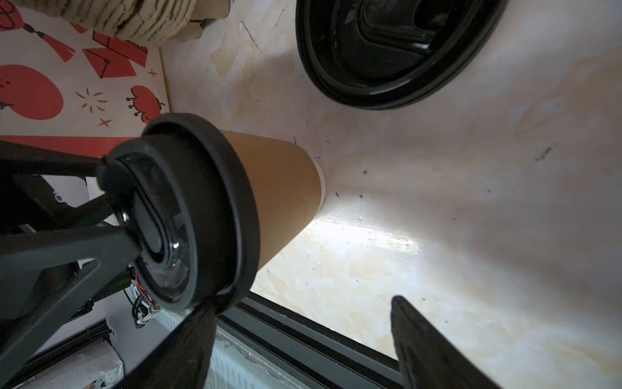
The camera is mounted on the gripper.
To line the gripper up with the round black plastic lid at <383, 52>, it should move 0.041 m right and 0.096 m up.
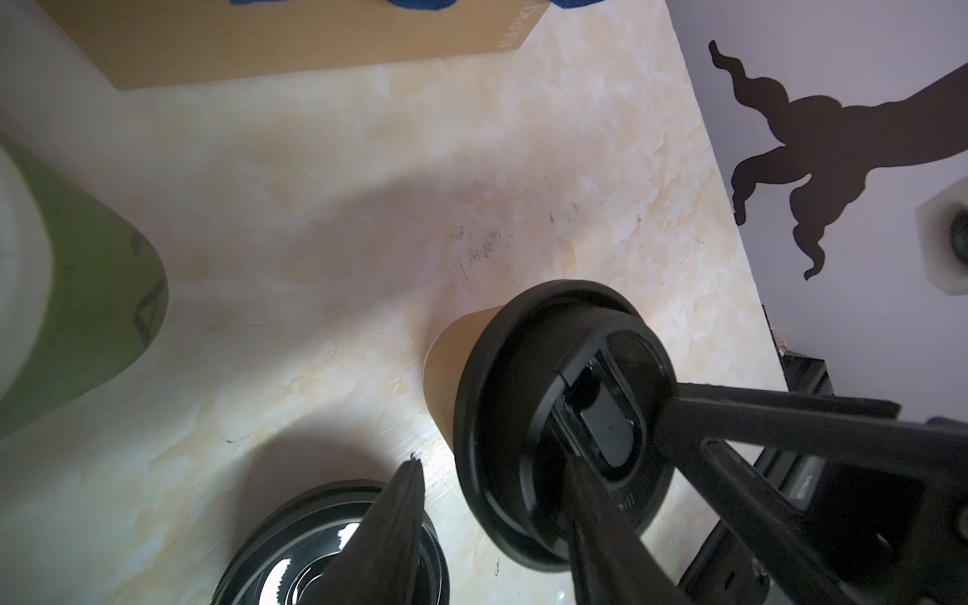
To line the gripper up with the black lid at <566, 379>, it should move 0.023 m right and 0.023 m up.
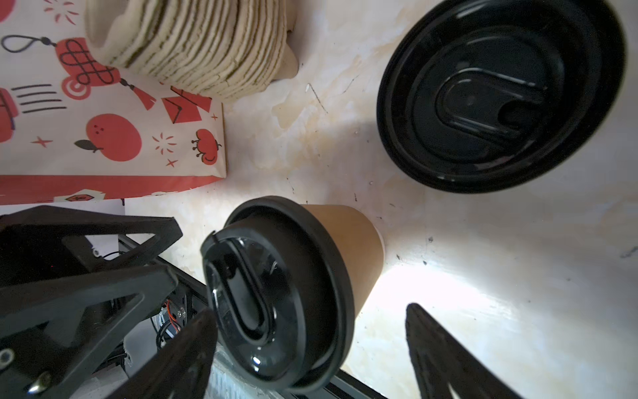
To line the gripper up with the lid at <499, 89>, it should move 0.093 m right and 0.081 m up.
